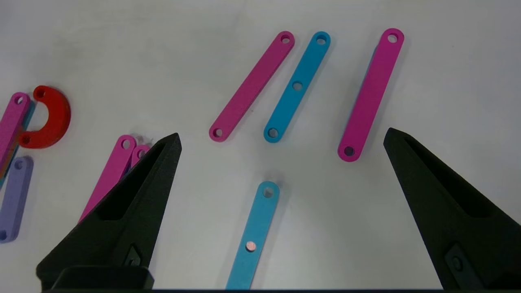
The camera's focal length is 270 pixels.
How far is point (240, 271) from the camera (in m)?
0.229
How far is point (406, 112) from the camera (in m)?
0.243
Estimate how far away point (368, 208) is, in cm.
23.6
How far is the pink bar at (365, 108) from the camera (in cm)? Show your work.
Real span ≈ 13.0 cm
Edges: (345, 161), (396, 28)
Span in pixels = sqrt((396 - 345)^2 + (161 - 28)^2) = 142 px
Distance = focal length * real span / span in pixels = 270 * 13.0 / 142 = 24.7 cm
